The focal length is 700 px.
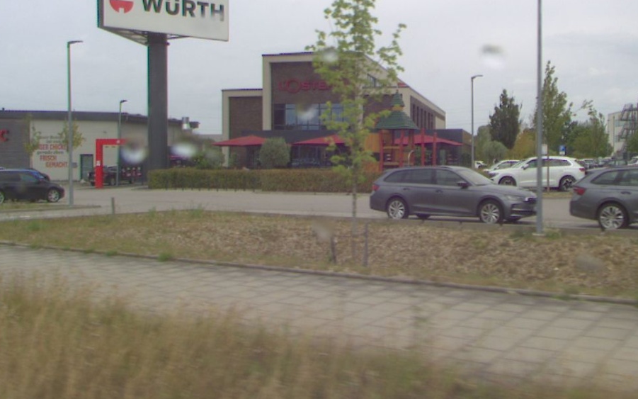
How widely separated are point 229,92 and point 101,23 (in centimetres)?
1551

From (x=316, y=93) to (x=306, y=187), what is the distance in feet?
63.2

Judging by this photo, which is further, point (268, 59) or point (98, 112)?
point (98, 112)

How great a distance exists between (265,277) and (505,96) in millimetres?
42065

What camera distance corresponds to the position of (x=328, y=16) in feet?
45.9

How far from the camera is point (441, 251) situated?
1587 cm

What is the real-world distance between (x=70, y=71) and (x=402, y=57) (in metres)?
17.1

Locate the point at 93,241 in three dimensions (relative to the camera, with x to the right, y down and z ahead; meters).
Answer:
(-4.25, 0.75, 13.66)

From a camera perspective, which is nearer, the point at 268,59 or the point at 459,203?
the point at 459,203

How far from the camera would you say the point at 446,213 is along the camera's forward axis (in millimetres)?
17891

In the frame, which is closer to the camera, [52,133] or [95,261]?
[95,261]

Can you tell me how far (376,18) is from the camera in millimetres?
13517

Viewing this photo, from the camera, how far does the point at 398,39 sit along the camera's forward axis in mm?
13244

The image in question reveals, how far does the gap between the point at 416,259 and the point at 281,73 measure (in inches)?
1594

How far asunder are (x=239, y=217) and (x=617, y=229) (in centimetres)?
1062

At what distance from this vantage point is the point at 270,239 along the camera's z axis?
57.3ft

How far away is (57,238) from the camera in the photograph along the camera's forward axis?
13.7 meters

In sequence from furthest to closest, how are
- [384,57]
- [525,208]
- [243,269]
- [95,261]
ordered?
1. [525,208]
2. [384,57]
3. [95,261]
4. [243,269]

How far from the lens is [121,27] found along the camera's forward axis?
136 ft

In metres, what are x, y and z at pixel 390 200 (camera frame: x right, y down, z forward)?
(2.00, 0.03, 19.03)

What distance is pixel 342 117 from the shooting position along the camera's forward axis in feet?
45.8

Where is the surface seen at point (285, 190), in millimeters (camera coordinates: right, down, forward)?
(-1708, -499, 37029)

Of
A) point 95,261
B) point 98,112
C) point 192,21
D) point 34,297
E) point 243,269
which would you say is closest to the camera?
point 34,297
